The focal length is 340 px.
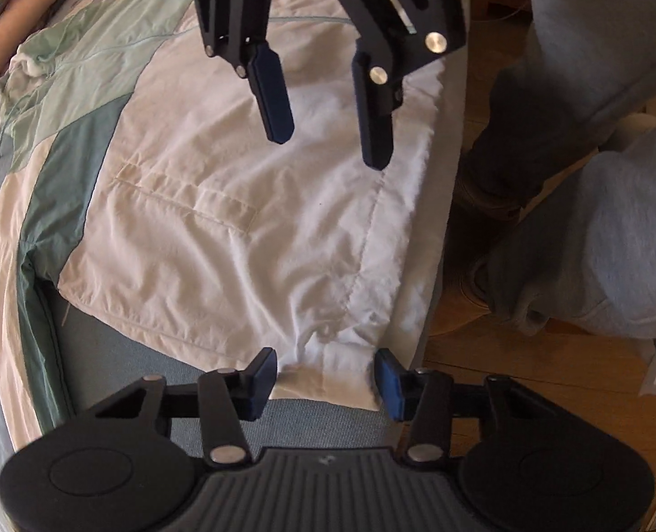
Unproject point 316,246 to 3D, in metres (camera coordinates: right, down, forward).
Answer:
(-0.006, -0.010, 0.179)

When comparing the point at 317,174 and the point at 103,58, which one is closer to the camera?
the point at 317,174

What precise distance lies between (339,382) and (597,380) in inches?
35.52

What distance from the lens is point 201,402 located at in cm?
8.2

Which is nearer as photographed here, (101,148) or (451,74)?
(451,74)

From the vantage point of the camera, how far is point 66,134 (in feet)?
0.872

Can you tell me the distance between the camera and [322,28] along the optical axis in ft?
0.687

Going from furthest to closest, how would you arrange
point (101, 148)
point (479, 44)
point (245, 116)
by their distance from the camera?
point (479, 44) → point (101, 148) → point (245, 116)

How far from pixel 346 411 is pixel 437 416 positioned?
0.319ft

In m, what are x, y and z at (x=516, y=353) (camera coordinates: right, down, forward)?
(0.464, 0.211, 0.719)

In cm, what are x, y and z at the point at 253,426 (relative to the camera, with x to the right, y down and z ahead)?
(-4.2, 9.0, 17.1)

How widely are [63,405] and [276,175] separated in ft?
0.821

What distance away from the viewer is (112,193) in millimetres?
222

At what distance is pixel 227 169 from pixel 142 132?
101 mm

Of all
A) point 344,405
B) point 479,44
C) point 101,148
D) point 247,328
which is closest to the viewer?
point 344,405

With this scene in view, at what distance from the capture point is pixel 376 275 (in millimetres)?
169

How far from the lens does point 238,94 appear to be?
21.0 centimetres

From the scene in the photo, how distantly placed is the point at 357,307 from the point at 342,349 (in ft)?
0.073

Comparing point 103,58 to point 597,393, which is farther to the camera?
point 597,393

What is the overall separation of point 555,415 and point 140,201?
0.838ft

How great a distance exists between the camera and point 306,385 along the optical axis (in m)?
0.162

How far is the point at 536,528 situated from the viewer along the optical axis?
3.4 centimetres

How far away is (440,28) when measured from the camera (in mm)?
78
